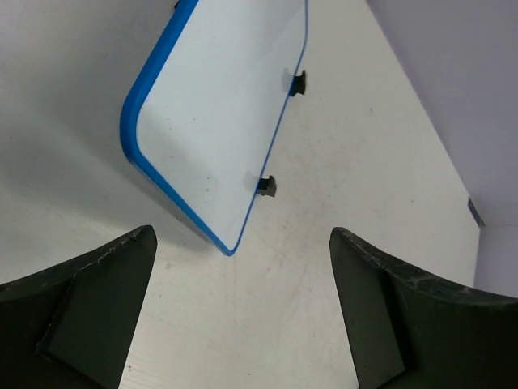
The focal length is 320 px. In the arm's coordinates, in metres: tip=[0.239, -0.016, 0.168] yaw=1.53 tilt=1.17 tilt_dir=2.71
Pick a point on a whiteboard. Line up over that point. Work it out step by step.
Whiteboard: at (218, 113)
Where the gripper would land: (123, 235)
Offset right in the image: about 0.019 m
Offset up in the image: about 0.078 m
Image right, in the arm's axes = (cos(yaw), sin(yaw)) = (cos(1.53), sin(1.53)) = (0.041, 0.999)
Image up, in the arm's axes = (-sin(yaw), cos(yaw)) = (-0.999, 0.041)
Move = offset right * image right + offset up * image up = 0.019 * (0.041, 0.999) + 0.078 * (-0.999, 0.041) = (-0.077, 0.022) m
Target = tip + move = (0.239, -0.016) + (-0.077, 0.022) = (0.162, 0.006) m
Distance to move = sqrt((-0.077)^2 + 0.022^2) = 0.080 m
Already lined up (within 0.02 m)? 0.080 >= 0.02, so no
